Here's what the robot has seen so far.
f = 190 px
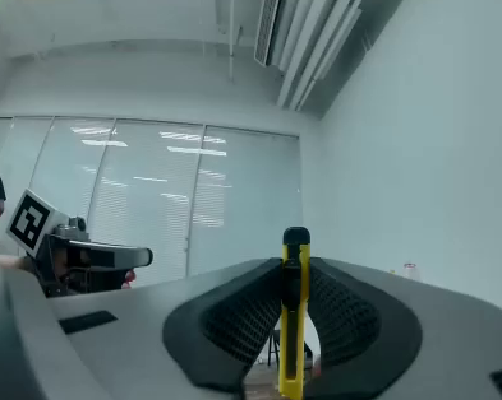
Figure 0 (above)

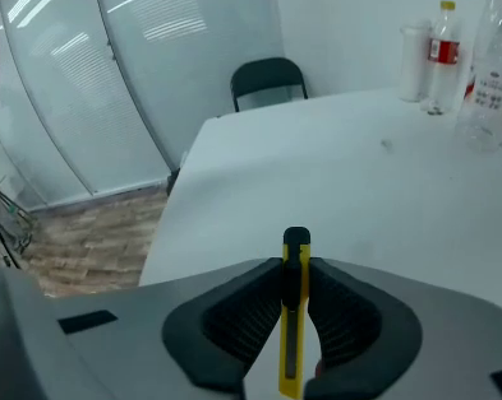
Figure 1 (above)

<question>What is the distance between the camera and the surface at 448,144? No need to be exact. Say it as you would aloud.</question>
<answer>twenty-one centimetres</answer>
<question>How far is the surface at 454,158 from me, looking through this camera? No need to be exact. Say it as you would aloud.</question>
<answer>nineteen centimetres</answer>
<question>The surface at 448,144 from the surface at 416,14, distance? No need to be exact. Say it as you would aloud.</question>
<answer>thirty-five centimetres</answer>
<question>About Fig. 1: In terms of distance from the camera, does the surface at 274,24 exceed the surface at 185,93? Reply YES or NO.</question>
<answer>NO</answer>
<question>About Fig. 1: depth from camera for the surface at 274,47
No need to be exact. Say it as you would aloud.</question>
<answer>ninety-nine centimetres</answer>
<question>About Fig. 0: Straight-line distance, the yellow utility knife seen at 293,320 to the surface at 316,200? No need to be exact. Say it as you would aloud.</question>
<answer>two hundred six centimetres</answer>
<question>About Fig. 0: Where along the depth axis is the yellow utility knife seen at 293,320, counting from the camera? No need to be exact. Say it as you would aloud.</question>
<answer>eleven centimetres</answer>
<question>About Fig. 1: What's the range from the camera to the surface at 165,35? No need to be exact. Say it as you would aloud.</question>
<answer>ninety-seven centimetres</answer>
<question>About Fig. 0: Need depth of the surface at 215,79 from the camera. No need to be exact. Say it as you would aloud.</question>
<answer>two hundred thirty-two centimetres</answer>
